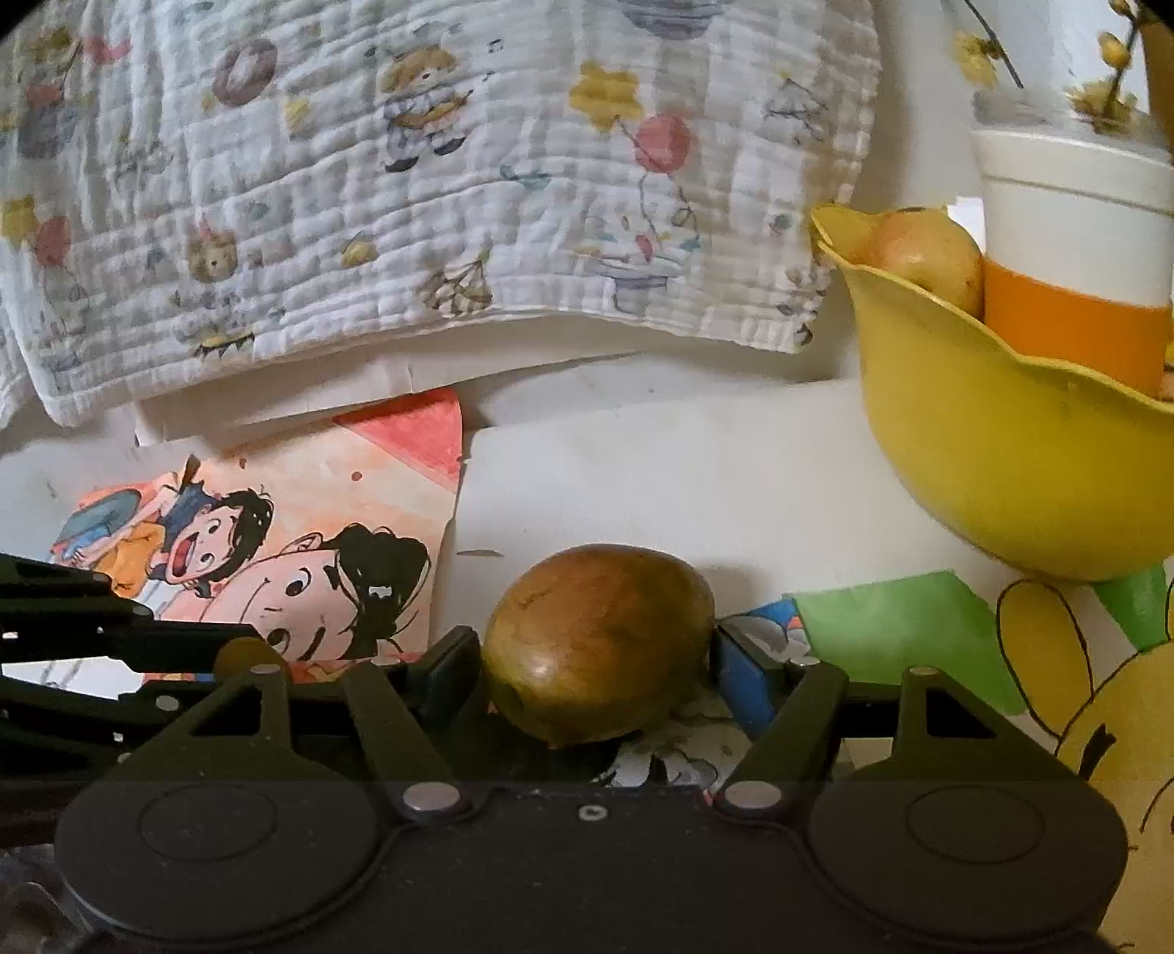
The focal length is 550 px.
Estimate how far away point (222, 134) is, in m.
0.16
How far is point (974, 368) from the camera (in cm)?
11.9
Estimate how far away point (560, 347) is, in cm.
26.6
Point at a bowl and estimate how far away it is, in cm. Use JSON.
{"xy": [1041, 461], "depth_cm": 11.8}
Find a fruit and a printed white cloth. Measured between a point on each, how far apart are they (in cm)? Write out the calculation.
Fruit: pixel (596, 641), depth ~ 11.7 cm
Printed white cloth: pixel (230, 187), depth ~ 17.9 cm
Gap in the image plane ~ 24.2 cm
Depth gap = 17.9 - 11.7 = 6.2 cm
Distance = sqrt(gap in the image plane**2 + depth gap**2) = sqrt(24.2**2 + 6.2**2) = 25.0 cm
